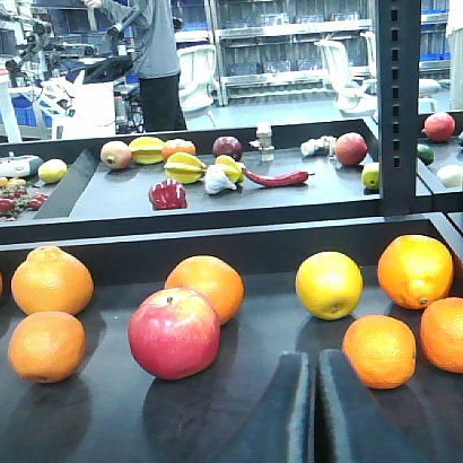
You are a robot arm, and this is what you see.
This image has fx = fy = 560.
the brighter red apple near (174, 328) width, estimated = 9.3 centimetres
